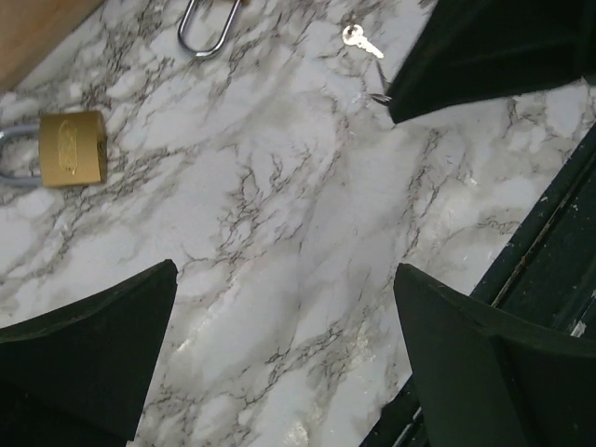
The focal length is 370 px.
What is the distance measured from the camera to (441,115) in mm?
345

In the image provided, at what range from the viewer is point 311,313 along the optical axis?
0.316 metres

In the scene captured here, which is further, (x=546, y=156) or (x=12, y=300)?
(x=546, y=156)

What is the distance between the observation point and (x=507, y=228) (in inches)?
13.05

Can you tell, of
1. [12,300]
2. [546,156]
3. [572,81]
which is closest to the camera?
[572,81]

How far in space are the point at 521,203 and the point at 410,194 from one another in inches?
4.11

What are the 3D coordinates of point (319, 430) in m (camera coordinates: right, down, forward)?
(0.016, 0.169, 0.303)

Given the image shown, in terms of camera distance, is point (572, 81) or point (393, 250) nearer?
point (572, 81)

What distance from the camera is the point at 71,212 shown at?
1.056 feet

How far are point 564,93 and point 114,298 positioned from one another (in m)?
0.426

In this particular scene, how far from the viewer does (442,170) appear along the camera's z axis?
337 millimetres

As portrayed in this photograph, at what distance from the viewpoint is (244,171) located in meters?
0.331

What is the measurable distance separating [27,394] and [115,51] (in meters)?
0.361

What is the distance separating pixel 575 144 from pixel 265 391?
36.6 cm

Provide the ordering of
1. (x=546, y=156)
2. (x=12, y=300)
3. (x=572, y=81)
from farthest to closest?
1. (x=546, y=156)
2. (x=12, y=300)
3. (x=572, y=81)

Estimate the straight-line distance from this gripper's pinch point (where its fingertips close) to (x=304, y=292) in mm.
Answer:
173

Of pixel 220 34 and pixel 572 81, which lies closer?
pixel 572 81

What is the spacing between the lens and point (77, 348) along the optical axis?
0.085 m

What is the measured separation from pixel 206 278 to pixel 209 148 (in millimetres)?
118

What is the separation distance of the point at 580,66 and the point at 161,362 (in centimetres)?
33.4

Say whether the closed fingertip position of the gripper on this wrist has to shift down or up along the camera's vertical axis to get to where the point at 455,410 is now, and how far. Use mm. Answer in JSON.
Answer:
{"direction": "down", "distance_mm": 28}

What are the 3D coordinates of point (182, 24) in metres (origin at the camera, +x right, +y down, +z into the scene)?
(-0.111, -0.191, 0.340)

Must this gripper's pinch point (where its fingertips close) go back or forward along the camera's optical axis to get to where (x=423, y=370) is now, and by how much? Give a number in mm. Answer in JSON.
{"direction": "back", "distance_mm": 32}

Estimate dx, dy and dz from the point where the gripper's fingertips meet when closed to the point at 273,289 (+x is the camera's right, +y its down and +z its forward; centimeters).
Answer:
(-1.7, 3.4, 16.9)

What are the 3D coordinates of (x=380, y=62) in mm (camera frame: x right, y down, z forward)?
(77, -159, 350)

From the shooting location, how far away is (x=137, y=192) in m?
0.326

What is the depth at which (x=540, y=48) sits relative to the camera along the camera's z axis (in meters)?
0.148
